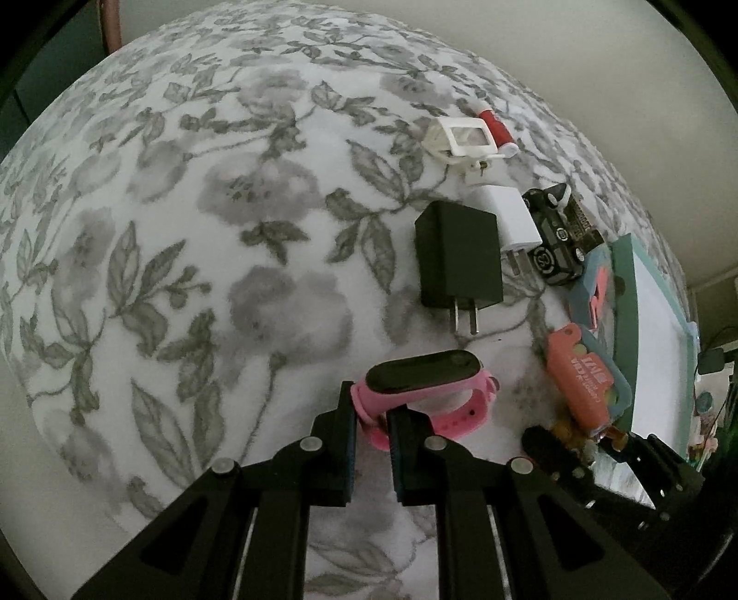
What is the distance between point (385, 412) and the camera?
0.332 feet

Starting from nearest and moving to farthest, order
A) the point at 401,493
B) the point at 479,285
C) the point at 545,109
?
the point at 401,493 → the point at 479,285 → the point at 545,109

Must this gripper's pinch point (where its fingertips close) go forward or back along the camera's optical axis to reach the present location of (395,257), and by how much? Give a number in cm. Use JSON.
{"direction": "forward", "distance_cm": 2.3}

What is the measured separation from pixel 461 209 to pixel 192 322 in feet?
0.49

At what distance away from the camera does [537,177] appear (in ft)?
0.71

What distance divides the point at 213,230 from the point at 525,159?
0.28 metres

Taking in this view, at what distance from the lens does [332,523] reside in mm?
110

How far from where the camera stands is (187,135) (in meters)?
0.14

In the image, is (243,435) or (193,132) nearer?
(243,435)

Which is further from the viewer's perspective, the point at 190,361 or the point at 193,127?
the point at 193,127

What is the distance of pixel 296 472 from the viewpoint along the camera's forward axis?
6.6cm

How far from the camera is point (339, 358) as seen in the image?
0.435 feet

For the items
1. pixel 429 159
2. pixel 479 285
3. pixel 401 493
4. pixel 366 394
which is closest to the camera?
pixel 401 493

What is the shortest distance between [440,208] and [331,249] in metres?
0.06

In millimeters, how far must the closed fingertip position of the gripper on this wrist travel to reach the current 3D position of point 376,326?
32

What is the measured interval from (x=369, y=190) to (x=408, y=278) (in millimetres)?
61

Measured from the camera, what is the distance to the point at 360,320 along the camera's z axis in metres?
0.14

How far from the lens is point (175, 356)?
0.11 m

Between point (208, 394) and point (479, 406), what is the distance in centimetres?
12.5

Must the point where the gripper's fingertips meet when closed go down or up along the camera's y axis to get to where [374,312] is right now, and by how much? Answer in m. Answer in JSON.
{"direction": "up", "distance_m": 0.037}

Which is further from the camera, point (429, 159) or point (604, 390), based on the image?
point (429, 159)

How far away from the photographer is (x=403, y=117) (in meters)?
0.19

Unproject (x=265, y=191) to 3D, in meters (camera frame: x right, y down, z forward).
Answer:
(-0.059, -0.073, 0.146)

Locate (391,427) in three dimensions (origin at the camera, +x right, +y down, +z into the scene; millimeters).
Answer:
(8, 36, 89)

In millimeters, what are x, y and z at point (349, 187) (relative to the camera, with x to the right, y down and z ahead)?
(-11, -78, 159)

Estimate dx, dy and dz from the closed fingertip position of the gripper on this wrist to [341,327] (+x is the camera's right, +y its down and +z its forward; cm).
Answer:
(-1.2, -3.0, 0.6)

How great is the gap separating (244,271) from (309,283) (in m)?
0.03
